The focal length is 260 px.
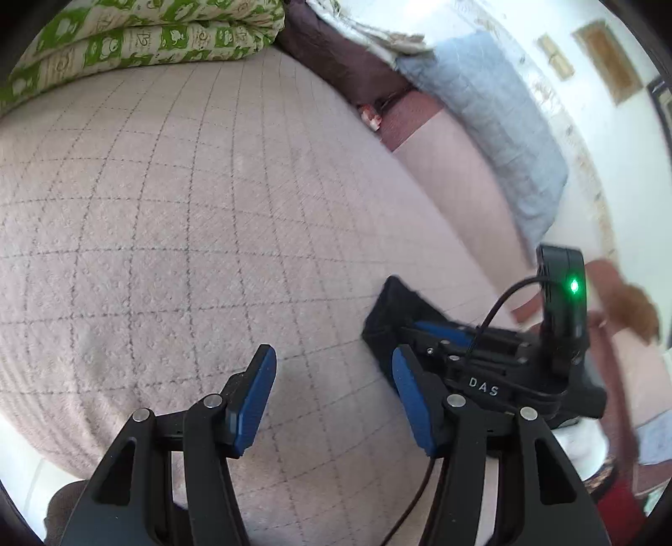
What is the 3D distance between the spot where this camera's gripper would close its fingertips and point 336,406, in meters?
0.053

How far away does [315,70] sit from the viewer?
1.378ft

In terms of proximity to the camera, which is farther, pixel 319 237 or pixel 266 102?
pixel 266 102

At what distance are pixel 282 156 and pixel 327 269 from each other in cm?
13.1

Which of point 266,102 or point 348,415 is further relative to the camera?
point 266,102

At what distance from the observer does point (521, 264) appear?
0.618 m

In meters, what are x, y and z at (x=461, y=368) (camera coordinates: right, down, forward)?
(0.084, 0.057, 0.151)

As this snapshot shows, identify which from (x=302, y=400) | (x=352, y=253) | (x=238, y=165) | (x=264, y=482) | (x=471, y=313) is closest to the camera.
(x=264, y=482)

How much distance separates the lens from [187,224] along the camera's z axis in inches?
5.44

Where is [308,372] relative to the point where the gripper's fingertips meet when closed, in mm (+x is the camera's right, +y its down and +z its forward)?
(-16, 22, 24)

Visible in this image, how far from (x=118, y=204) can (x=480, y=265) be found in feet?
2.535

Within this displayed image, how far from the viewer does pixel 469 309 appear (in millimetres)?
412

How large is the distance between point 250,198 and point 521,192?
66.1 centimetres

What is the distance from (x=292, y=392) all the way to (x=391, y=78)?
2.056ft

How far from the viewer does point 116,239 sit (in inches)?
4.01

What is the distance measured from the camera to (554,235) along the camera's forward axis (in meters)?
0.621

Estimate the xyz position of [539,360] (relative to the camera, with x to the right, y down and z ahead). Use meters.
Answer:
(0.123, 0.047, 0.114)

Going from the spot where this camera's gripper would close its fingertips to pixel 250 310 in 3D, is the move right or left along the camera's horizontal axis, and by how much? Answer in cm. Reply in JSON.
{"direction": "left", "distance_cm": 4.9}

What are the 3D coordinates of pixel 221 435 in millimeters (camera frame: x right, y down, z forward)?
(-33, 45, 61)

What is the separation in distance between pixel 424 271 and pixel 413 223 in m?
0.093

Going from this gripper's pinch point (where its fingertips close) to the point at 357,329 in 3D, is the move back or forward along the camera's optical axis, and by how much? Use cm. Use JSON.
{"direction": "forward", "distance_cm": 7.3}

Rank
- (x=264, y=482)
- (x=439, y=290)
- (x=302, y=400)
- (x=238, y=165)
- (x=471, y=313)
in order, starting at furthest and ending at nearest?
(x=471, y=313), (x=439, y=290), (x=238, y=165), (x=302, y=400), (x=264, y=482)

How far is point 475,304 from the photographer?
449 millimetres

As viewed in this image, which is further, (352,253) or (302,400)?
(352,253)

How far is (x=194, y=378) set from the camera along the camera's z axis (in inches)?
4.21

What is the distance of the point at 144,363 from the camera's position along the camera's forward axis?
0.303ft

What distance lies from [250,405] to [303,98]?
449 millimetres
